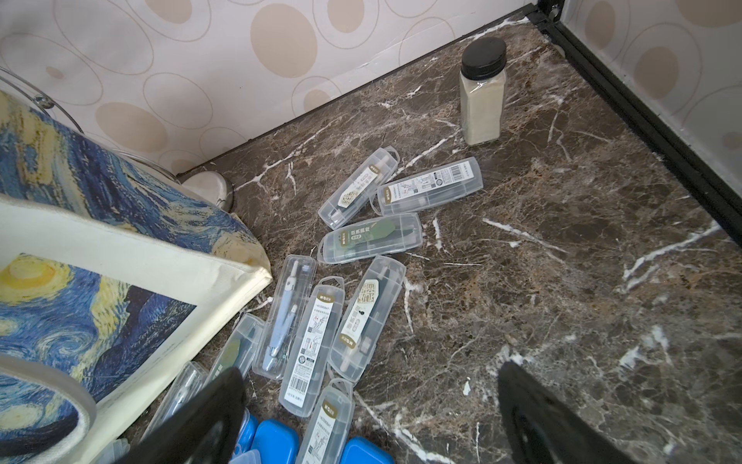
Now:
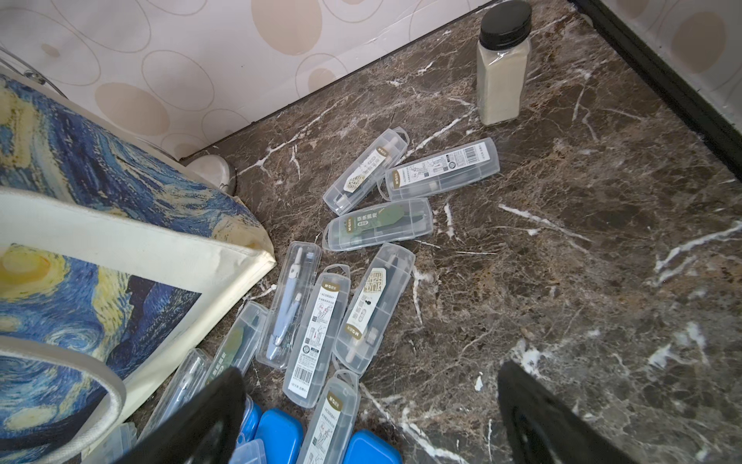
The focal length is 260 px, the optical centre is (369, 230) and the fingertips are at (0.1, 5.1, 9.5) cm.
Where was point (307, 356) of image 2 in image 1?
[303, 366]
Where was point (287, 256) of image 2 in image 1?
[283, 269]
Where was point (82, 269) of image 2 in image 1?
[85, 277]
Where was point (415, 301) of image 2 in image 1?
[406, 311]
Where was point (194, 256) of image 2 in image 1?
[194, 270]
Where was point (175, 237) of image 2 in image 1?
[179, 253]
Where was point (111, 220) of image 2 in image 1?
[122, 235]
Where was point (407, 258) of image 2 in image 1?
[399, 270]
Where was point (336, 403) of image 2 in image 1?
[331, 411]
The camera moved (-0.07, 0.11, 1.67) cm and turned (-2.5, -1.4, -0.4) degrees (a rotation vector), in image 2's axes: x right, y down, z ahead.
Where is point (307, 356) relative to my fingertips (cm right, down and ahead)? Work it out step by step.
Match in image 1: (303, 366)
Lens distortion: small
With the camera's turn undone = (303, 366) rotated by (2.5, 1.4, 0.4) degrees = (310, 351)
Disparity in y = 351 - 356 = -5 px, too small to triangulate
Depth by eye ≈ 27.8 cm
Right of the camera ≈ -6.6 cm
Down from the camera ≈ 12.6 cm
Offset = (right, down, depth) - fingertips = (-6.6, 12.6, 27.8) - (0.1, 5.1, 9.5) = (-6.7, 7.5, 18.3) cm
Between the fingers? no
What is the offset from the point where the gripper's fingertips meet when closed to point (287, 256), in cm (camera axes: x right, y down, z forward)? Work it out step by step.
Match in image 1: (283, 269)
Lens distortion: small
With the camera's turn undone = (283, 269) rotated by (2.5, 1.4, 0.4) degrees = (290, 257)
Disparity in x = 290 - 287 = 3 px, too small to triangulate
Depth by eye ≈ 33.4 cm
Right of the camera = (x - centre x) · depth / focal length = (287 - 369) · 33.4 / 260 = -10.5 cm
Down from the camera = (y - centre y) · depth / focal length = (256 - 230) · 33.4 / 260 = 3.3 cm
Offset = (right, down, depth) - fingertips = (-10.5, 3.3, 33.4) - (0.1, 5.1, 9.5) = (-10.6, -1.8, 23.9) cm
Between the fingers? no
